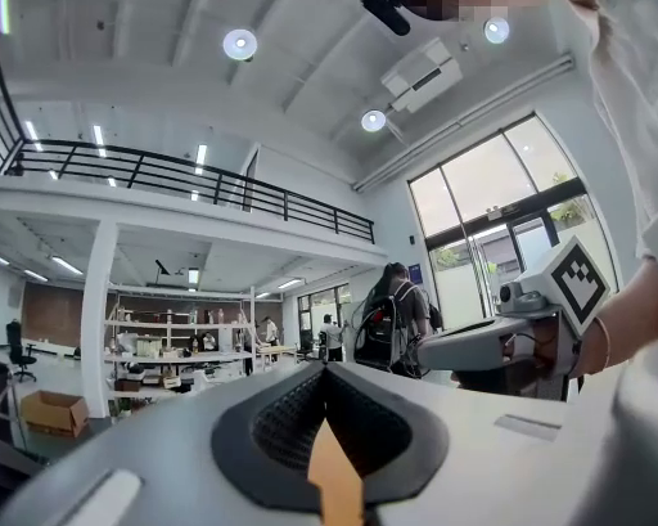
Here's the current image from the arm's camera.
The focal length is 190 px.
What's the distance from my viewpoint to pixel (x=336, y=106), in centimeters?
It's 379 cm away.
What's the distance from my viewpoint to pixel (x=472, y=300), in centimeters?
It's 333 cm away.
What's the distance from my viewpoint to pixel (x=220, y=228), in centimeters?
It's 245 cm away.
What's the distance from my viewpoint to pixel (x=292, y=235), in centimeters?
It's 320 cm away.
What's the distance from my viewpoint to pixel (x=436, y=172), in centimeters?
It's 416 cm away.
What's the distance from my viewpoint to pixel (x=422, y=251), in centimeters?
It's 410 cm away.
